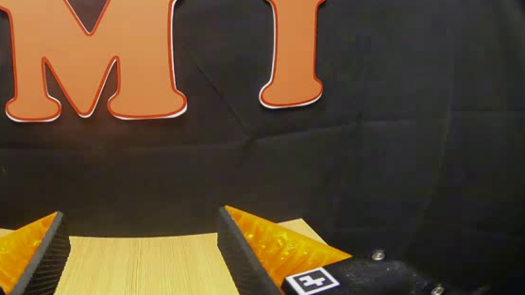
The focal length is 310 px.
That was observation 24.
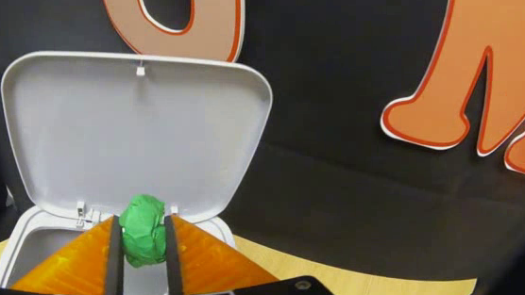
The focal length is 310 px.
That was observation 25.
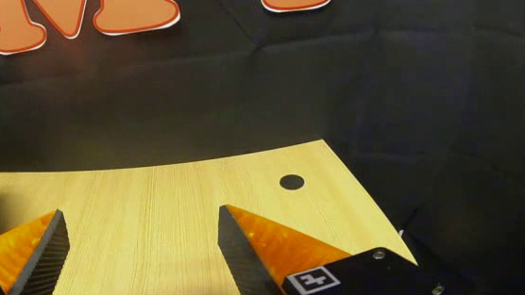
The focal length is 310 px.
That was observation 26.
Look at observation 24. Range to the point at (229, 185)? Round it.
0.69 m
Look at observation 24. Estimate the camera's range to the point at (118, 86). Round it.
0.52 m
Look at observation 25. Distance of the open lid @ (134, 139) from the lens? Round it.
0.23 m
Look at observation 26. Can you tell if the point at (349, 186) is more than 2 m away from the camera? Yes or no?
no
